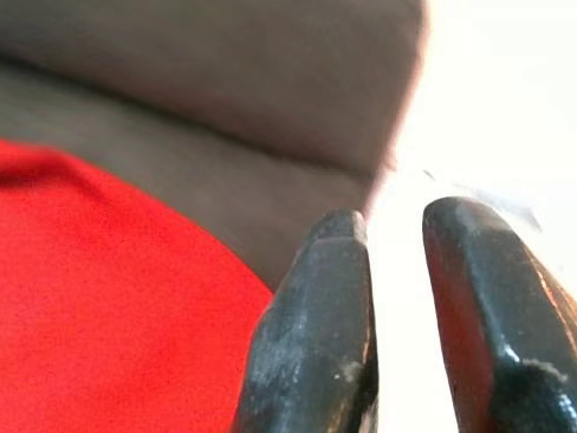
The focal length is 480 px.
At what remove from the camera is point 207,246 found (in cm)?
46.2

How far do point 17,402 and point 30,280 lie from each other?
0.328ft

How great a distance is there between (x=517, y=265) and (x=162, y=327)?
0.366 meters

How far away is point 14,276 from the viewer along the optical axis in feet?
1.284

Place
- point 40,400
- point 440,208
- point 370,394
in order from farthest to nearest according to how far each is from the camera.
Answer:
1. point 40,400
2. point 440,208
3. point 370,394

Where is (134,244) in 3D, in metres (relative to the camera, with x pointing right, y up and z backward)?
(-0.137, -0.025, -0.436)

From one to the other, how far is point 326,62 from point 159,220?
21.8 centimetres

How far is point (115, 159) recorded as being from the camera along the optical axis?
0.489m

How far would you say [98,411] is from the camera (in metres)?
0.339

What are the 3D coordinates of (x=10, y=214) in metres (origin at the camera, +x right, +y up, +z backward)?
(-0.244, 0.002, -0.437)

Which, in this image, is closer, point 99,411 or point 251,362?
point 251,362

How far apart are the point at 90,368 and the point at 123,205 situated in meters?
0.162

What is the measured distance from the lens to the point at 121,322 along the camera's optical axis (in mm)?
383

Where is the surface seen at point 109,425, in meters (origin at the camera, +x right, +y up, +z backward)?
(-0.123, -0.144, -0.337)

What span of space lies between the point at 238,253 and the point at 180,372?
14.1 centimetres

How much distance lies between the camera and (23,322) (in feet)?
1.192

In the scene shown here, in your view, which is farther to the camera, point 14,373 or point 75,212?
point 75,212

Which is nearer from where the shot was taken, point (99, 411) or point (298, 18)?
point (99, 411)

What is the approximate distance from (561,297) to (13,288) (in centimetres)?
41.0

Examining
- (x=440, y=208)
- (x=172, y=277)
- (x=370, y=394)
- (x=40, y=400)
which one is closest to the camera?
(x=370, y=394)

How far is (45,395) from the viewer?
33.2cm

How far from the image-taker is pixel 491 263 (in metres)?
0.064

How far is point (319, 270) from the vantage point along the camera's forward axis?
6.8 cm
